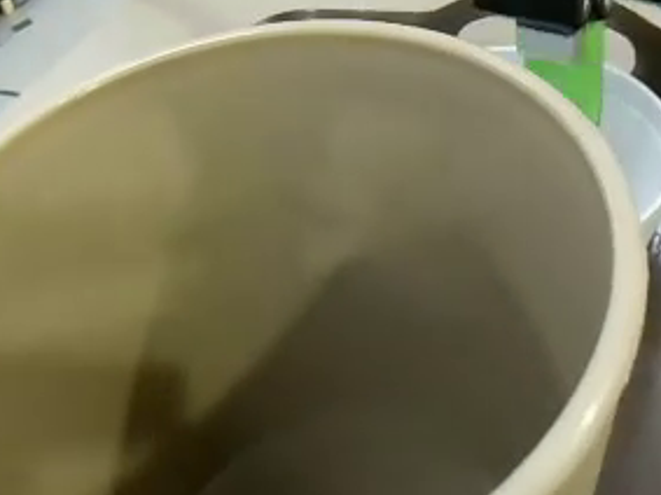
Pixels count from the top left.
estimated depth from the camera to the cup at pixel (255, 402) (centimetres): 15
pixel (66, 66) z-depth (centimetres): 50
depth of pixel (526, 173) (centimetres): 10
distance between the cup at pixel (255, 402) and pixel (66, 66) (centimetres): 41
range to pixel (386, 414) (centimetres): 15
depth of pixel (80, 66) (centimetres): 50
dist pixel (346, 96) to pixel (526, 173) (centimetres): 3
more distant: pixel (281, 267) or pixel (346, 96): pixel (281, 267)
